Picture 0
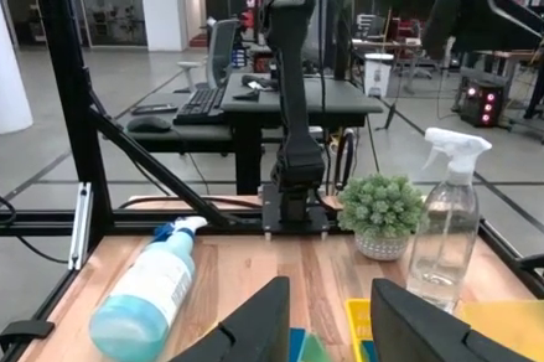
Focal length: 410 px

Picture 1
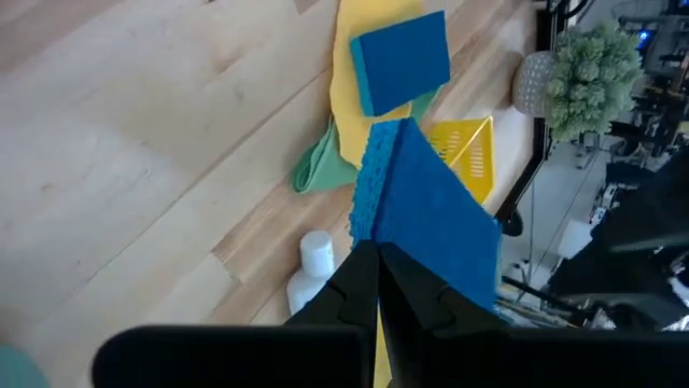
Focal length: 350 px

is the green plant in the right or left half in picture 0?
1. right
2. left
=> 1
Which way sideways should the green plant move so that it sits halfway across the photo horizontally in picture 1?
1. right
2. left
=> 2
